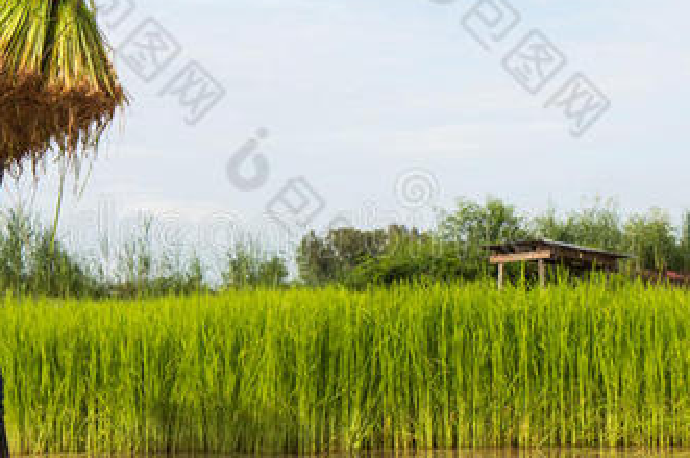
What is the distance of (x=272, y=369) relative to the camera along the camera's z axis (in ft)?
23.2

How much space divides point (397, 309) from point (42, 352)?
226 cm

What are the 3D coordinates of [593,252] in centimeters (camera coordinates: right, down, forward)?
(312, 30, 1476)

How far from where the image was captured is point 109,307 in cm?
813

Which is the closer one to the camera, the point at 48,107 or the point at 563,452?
the point at 48,107

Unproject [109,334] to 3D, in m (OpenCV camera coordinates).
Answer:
(-1.49, 0.67, 7.33)

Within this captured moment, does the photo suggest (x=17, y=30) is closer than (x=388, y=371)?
Yes

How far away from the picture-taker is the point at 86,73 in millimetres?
4317

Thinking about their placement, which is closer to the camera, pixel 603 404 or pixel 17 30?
pixel 17 30

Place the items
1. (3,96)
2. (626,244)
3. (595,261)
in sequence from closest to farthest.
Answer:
(3,96), (595,261), (626,244)

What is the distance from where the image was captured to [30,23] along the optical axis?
438 cm

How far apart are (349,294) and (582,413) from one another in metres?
1.74

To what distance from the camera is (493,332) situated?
24.2 ft

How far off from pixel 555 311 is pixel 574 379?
1.49 ft

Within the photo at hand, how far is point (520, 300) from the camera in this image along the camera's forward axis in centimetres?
772

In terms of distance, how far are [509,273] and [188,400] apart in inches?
389

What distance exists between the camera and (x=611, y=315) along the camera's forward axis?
7.56m

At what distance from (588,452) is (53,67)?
4.14m

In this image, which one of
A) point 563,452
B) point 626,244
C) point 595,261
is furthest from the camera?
point 626,244

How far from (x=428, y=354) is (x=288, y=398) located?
96 centimetres

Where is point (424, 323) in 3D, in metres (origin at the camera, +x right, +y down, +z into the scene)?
(0.50, 0.60, 7.45)

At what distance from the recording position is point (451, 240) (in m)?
18.5

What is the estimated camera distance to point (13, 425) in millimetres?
7235
